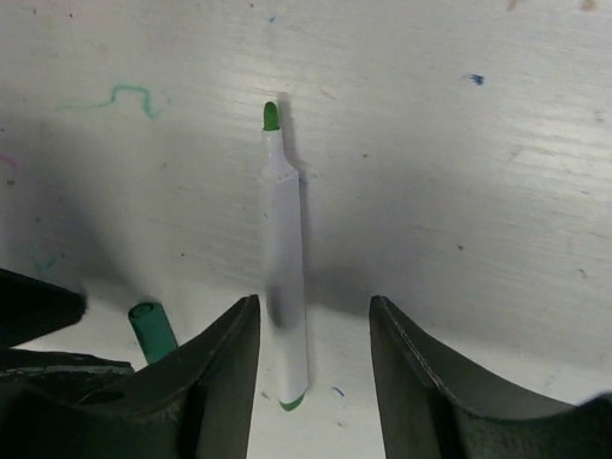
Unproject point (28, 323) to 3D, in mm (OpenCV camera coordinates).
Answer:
(-102, 34, 175)

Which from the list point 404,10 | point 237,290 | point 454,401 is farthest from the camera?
point 237,290

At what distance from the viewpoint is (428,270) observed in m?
0.144

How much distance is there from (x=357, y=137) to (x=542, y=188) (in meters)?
0.052

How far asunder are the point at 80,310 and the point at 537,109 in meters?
0.176

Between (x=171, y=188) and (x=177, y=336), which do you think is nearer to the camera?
(x=171, y=188)

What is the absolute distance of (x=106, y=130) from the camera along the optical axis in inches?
5.92

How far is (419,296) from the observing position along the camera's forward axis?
14.9cm

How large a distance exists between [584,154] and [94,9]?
13.9 centimetres

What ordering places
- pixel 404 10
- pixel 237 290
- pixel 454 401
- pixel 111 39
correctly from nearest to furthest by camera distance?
pixel 454 401 → pixel 404 10 → pixel 111 39 → pixel 237 290

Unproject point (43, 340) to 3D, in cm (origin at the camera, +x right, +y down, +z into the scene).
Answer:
(-11.3, 4.8, 20.6)

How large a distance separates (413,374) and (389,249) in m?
0.061

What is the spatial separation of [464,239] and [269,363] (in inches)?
3.41

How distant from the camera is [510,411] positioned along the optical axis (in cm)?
6.7

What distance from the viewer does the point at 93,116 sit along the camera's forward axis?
5.88 inches

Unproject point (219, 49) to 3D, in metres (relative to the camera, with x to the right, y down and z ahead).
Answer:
(-0.024, -0.049, 0.130)

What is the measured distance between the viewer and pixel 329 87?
4.98 inches

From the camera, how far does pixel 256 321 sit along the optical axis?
0.138 meters

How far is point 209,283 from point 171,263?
0.049ft

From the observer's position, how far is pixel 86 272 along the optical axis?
0.181m

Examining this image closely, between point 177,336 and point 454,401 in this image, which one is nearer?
point 454,401

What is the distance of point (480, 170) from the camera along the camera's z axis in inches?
4.97

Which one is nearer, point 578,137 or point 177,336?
point 578,137
